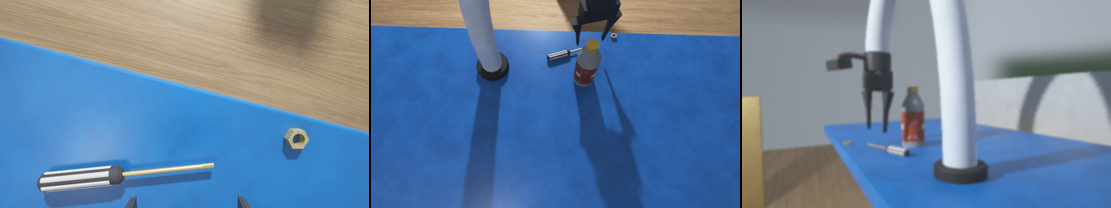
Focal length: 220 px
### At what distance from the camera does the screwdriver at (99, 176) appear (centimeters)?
18.2 cm

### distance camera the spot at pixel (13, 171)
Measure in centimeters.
19.6 cm

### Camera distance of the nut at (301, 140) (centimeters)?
19.3 cm

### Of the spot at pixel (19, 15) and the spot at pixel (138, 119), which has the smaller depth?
the spot at pixel (138, 119)

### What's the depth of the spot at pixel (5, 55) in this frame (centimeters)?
18.2 cm

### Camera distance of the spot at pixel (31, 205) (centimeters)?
20.1 cm

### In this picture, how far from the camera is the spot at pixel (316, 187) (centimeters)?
20.3 cm

